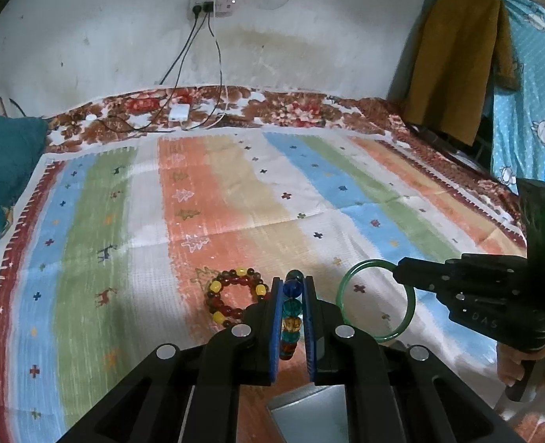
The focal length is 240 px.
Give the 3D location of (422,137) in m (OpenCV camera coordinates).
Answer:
(0.770, -0.448, 1.029)

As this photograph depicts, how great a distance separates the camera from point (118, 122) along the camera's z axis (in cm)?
64.8

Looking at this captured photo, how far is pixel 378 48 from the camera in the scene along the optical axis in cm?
97.4

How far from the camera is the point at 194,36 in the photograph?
0.704 metres

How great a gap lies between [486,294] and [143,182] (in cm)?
54.2

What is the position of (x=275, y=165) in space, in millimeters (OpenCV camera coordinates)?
(6, -132, 566)

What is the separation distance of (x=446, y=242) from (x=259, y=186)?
1.401 feet

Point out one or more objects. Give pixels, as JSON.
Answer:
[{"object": "open box", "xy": [311, 419]}, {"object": "multicoloured bead bracelet", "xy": [290, 321]}]

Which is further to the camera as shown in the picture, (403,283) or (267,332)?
(403,283)

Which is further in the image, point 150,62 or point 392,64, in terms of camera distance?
point 392,64

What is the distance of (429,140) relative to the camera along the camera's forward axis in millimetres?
1016

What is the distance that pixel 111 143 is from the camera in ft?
1.841

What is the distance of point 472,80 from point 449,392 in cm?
130.1

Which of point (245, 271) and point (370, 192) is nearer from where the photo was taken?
point (245, 271)

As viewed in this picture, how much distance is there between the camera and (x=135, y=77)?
0.718 m

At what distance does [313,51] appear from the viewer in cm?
91.4

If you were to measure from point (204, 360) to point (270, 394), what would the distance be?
0.185m

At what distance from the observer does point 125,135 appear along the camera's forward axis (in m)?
0.605
